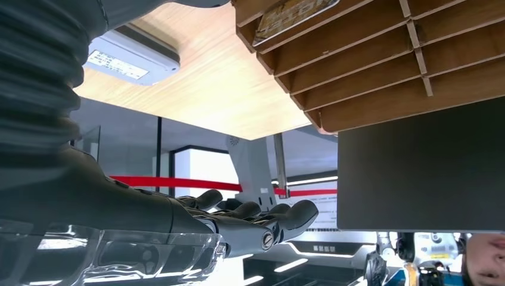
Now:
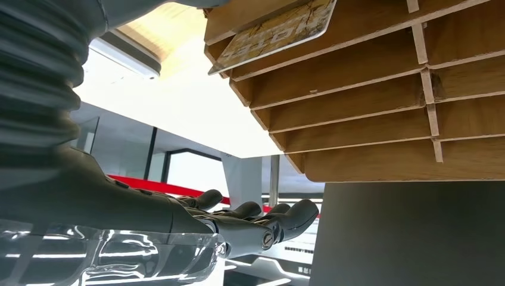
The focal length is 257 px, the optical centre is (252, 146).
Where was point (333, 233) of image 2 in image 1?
[351, 175]
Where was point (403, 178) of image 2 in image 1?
[403, 114]
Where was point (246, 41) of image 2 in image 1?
[276, 17]
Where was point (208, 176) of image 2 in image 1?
[215, 168]
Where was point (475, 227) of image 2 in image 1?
[465, 147]
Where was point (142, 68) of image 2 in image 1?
[166, 60]
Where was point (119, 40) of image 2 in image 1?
[145, 38]
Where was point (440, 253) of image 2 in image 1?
[440, 172]
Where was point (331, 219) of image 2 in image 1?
[347, 165]
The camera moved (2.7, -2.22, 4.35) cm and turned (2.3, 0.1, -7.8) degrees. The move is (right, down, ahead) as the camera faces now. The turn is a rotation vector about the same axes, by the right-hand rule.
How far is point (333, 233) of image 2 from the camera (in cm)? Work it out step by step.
Match in image 1: (351, 175)
Lens distortion: small
With the camera's turn undone = (351, 175) rotated by (-2.3, -0.1, 7.8) degrees = (346, 199)
Shift in y = 199 − 233 = -34 px
Pixels from centre = 199 − 146 = 53 px
Depth = (focal length × move down − pixels from centre × move ahead) ÷ shift = (257 × (-2.22) − 53 × 4.35) ÷ (-34) = (-570.54 − 230.55) ÷ (-34) = -801.09 ÷ (-34) = 23.6 cm
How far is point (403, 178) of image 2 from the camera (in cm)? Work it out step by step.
Match in image 1: (403, 114)
Lens distortion: small
With the camera's turn undone = (403, 114) rotated by (-2.3, -0.1, 7.8) degrees = (404, 145)
Shift in y = 145 − 178 = -33 px
Pixels from centre = 145 − 146 = -1 px
Depth = (focal length × move down − pixels from centre × move ahead) ÷ shift = (257 × (-2.22) − (-1) × 4.35) ÷ (-33) = (-570.54 − (-4.35)) ÷ (-33) = -566.19 ÷ (-33) = 17.2 cm
